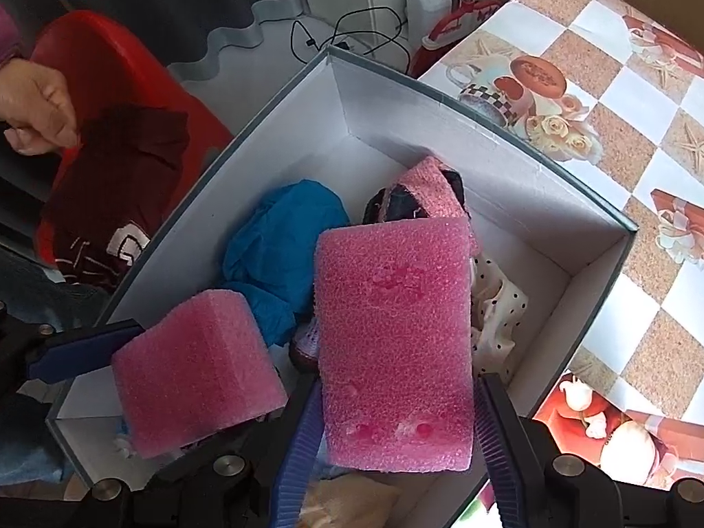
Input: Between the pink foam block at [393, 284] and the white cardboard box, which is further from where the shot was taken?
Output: The white cardboard box.
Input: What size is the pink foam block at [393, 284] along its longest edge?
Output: Approx. 0.069 metres.
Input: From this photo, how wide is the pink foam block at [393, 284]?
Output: Approx. 0.041 metres.
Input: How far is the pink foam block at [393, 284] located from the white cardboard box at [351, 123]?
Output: Approx. 0.220 metres.
